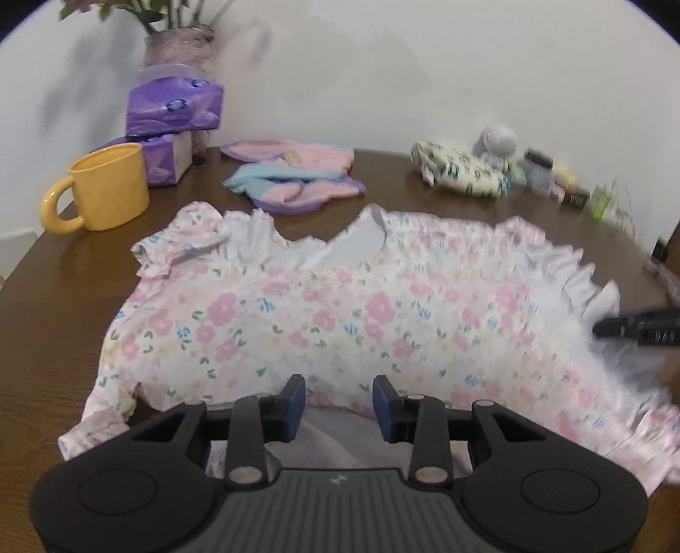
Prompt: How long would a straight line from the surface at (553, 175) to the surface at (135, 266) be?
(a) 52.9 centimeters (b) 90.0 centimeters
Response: b

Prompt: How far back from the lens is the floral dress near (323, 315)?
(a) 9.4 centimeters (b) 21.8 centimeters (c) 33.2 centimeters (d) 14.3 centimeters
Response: b

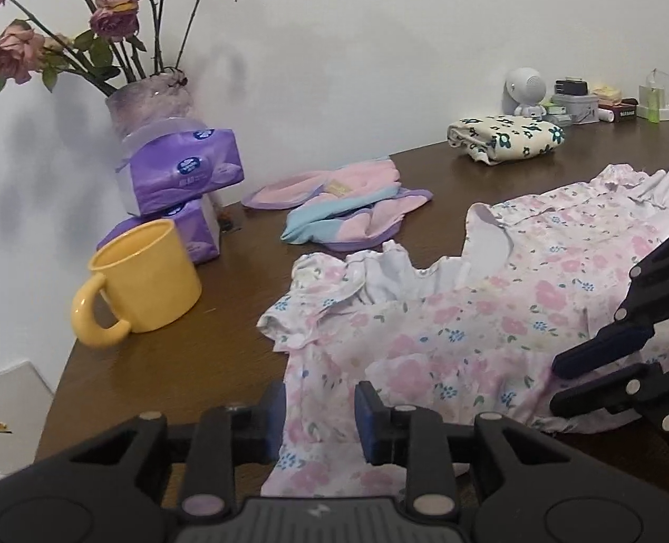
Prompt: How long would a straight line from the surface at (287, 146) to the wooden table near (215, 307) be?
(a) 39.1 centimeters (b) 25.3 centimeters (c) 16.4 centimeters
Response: a

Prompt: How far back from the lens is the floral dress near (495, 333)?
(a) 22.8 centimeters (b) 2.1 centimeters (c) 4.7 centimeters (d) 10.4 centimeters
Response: a

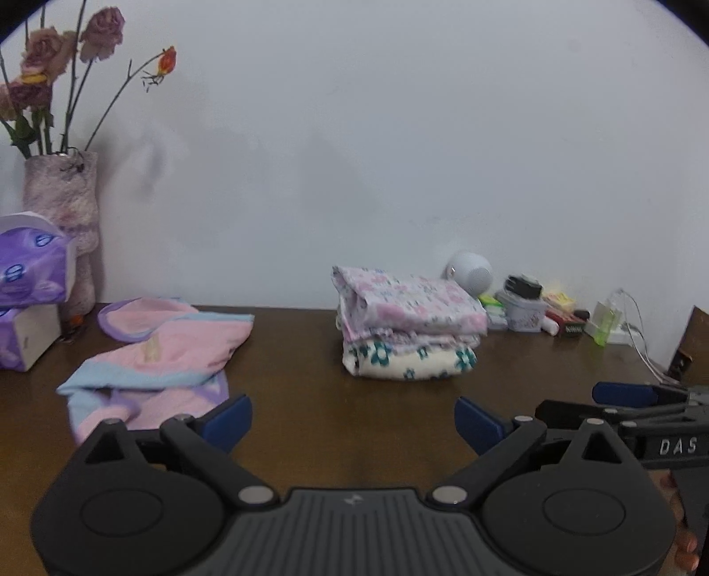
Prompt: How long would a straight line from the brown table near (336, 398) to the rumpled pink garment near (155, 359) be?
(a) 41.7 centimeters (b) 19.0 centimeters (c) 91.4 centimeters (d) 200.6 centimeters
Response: b

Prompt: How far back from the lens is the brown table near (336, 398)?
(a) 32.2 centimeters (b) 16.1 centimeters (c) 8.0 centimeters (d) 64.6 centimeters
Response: a

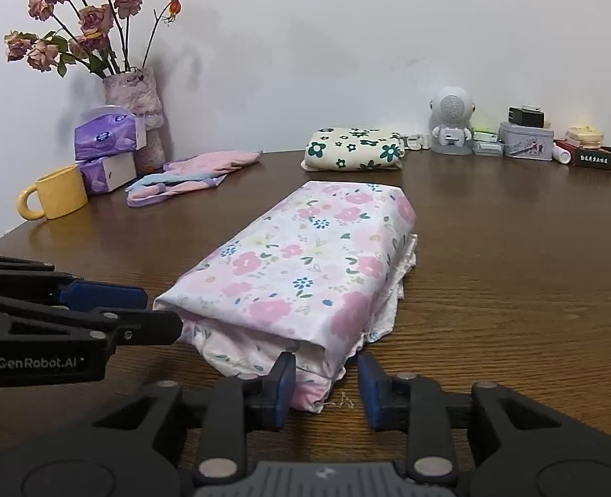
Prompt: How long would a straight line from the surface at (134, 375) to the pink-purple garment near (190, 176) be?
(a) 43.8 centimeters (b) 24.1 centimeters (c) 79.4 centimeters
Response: a

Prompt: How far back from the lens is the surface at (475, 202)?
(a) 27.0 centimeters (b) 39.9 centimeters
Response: b

